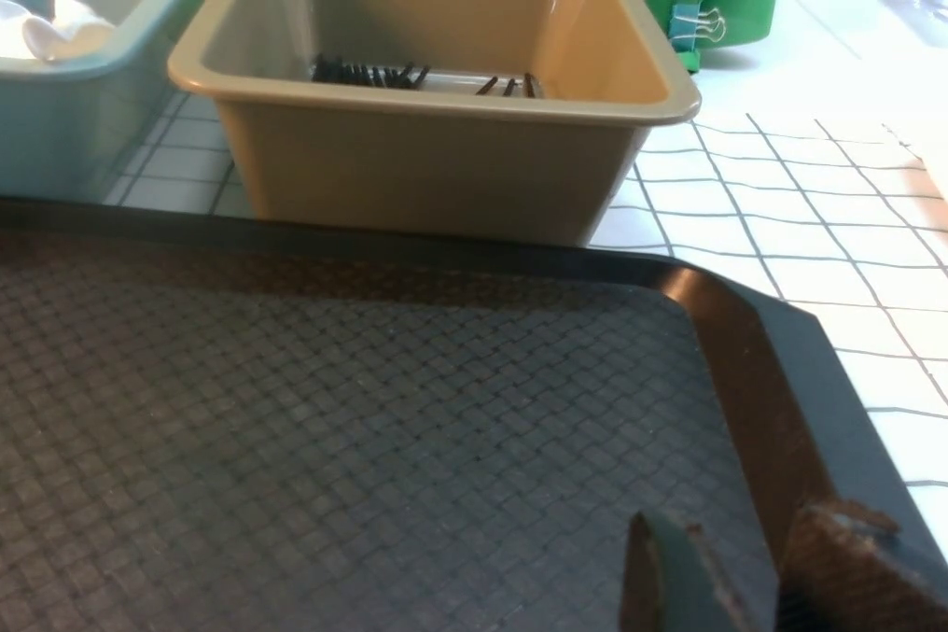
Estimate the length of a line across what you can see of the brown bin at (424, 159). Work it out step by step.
True span ~ 19.8 cm
Edges: (222, 123), (677, 123)
Apparent span = 677 - 222 = 455 px
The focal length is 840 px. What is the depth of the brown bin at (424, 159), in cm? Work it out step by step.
Distance = focal length * true span / apparent span = 840 * 19.8 / 455 = 36.6 cm
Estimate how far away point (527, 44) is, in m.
0.599
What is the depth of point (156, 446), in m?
0.313
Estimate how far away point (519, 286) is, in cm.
41.0
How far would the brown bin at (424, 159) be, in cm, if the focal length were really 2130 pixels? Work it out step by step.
Distance = focal length * true span / apparent span = 2130 * 19.8 / 455 = 92.7 cm
